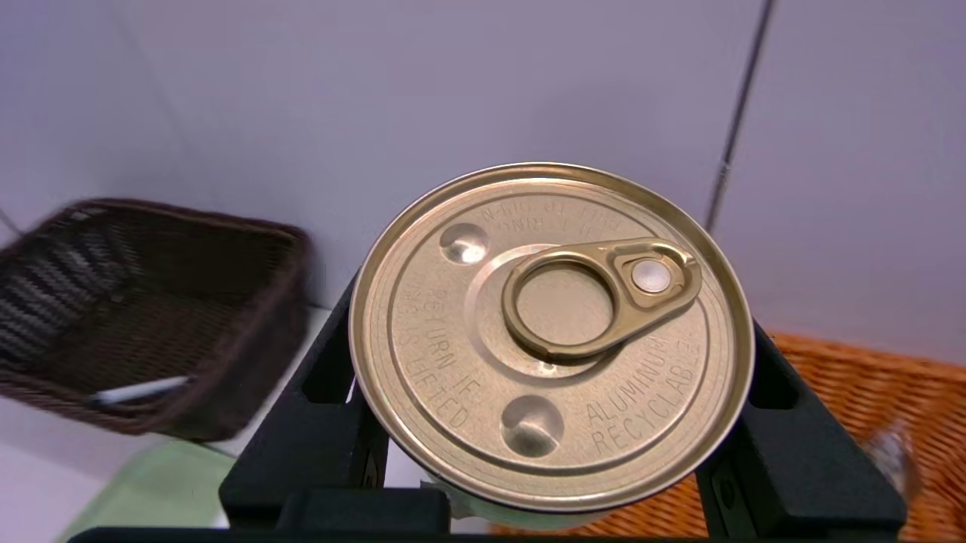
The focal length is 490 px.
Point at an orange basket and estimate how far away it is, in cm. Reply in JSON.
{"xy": [880, 389], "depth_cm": 31.1}
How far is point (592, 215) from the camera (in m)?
0.096
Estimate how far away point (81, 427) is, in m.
0.417
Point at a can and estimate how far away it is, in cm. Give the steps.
Position in the image: (552, 334)
Edge pixels: (416, 202), (688, 474)
Size in pixels = sqrt((688 - 416)^2 + (474 - 202)^2) = 385 px
Actual size: about 6.5 cm
Distance from the camera = focal length * actual size / size in pixels = 490 * 6.5 / 385 = 8.3 cm
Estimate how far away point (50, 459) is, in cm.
39.7
